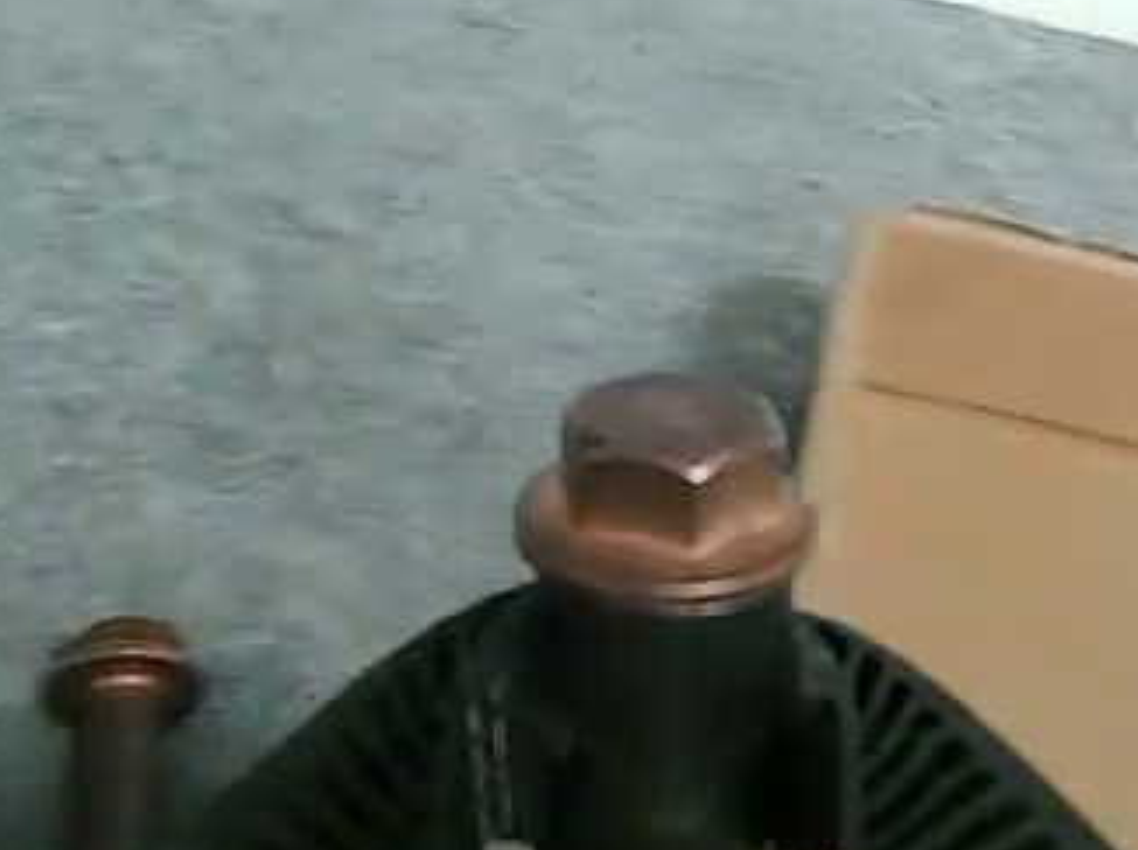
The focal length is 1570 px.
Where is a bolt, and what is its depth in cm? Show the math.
Position in the image: (674, 512)
Opposite edges: (647, 607), (693, 378)
Size in the image = √((693 − 647)² + (607 − 378)²) = 234 px
True size ≈ 1.7 cm
Depth = focal length × true size / size in the image = 1570 × 1.7 / 234 = 11.4 cm
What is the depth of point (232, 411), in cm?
27.3
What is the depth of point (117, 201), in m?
0.310
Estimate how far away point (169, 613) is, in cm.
23.8
